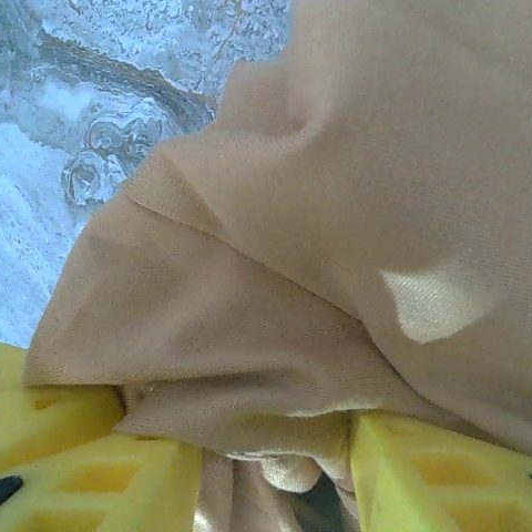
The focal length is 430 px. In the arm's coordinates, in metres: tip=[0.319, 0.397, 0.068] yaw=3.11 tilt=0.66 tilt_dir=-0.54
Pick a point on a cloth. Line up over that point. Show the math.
Cloth: at (388, 229)
Where the gripper would land: (275, 430)
Offset right in the picture ≈ 0.024 m
Offset up in the picture ≈ 0.043 m
Picture right, in the arm's axes = (cos(yaw), sin(yaw)) = (cos(3.11), sin(3.11)) = (-1.000, 0.032)
Picture up, in the arm's axes = (-sin(yaw), cos(yaw)) = (-0.032, -1.000)
Move = offset right · picture right + offset up · picture up = 0.024 · (-1.000, 0.032) + 0.043 · (-0.032, -1.000) = (-0.025, -0.042) m
Goal = tip + move = (0.319, 0.397) + (-0.025, -0.042) = (0.294, 0.355) m
Distance to move = √((-0.025)² + (-0.042)²) = 0.049 m
Already lined up (within 0.02 m)? 0.049 ≥ 0.02, so no
